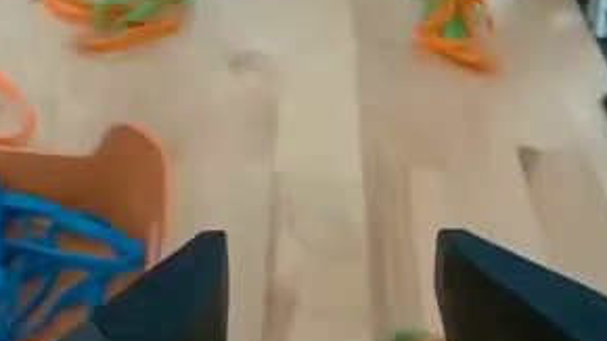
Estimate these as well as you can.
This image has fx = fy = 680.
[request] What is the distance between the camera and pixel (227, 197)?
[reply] 32.6 cm
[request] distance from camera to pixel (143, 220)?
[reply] 27.1 cm
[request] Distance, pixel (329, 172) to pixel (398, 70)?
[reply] 10.8 cm
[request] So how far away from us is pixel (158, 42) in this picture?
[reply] 39.6 cm
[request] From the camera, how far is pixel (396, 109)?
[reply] 40.1 cm
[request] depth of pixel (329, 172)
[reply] 35.3 cm
